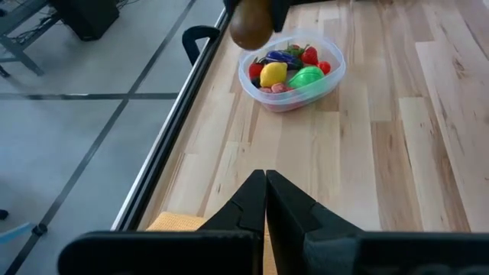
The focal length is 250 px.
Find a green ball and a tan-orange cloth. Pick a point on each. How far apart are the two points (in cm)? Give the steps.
Green ball: at (309, 75), depth: about 40.2 cm
Tan-orange cloth: at (170, 221), depth: about 33.6 cm
Gap in the image plane: about 29.9 cm
Depth gap = 40.2 - 33.6 = 6.6 cm
Distance = sqrt(gap in the image plane^2 + depth gap^2) = sqrt(29.9^2 + 6.6^2) = 30.6 cm
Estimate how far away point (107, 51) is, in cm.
274.9
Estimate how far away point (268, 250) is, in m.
0.278
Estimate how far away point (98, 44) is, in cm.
292.3
